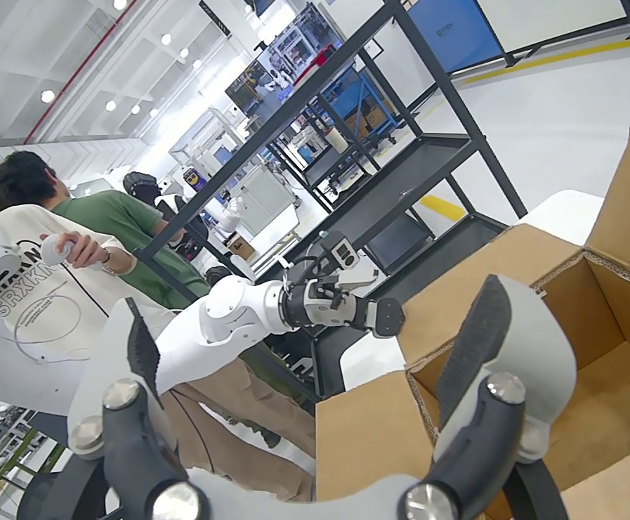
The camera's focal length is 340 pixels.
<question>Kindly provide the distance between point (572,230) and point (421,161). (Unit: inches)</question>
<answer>16.3in</answer>
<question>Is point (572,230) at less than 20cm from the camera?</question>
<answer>No</answer>
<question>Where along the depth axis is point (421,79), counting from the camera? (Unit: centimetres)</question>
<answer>344.5cm</answer>
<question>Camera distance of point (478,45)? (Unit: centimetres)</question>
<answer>281.4cm</answer>
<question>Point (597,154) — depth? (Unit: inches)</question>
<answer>54.9in</answer>
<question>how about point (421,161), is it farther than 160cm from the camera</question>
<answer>No</answer>
